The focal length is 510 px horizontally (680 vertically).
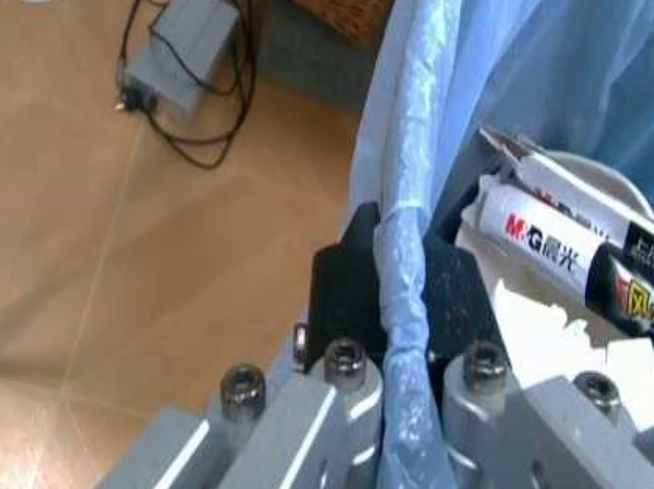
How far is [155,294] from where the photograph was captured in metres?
0.90

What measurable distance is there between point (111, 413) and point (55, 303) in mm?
167

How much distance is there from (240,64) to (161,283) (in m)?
0.44

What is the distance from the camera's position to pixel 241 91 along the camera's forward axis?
111.5 centimetres

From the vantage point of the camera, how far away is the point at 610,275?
0.16 metres

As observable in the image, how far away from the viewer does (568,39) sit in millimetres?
186

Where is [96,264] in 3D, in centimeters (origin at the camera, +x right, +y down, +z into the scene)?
(-39.6, 2.6, 88.3)

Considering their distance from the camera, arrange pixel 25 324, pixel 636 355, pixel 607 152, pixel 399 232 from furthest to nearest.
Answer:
pixel 25 324 > pixel 607 152 > pixel 636 355 > pixel 399 232

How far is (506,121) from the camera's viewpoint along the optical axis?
0.20m

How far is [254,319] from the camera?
932 millimetres

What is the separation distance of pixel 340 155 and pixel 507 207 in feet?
3.15

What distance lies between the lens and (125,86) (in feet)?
3.27

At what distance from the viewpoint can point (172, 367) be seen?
2.818 ft

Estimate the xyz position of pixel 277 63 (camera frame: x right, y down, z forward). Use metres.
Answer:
(-0.108, -0.301, 1.123)

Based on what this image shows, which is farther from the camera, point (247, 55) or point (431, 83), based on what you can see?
point (247, 55)

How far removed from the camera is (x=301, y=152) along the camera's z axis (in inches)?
43.41

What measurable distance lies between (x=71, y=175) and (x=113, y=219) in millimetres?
99

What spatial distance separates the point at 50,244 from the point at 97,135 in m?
0.19

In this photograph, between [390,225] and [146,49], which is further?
[146,49]

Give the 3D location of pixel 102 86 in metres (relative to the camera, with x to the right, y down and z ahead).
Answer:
(-0.444, -0.235, 1.014)

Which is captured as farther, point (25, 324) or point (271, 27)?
point (271, 27)

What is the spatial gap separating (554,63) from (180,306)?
2.622 ft

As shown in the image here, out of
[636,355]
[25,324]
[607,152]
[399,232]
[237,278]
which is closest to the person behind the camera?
[399,232]
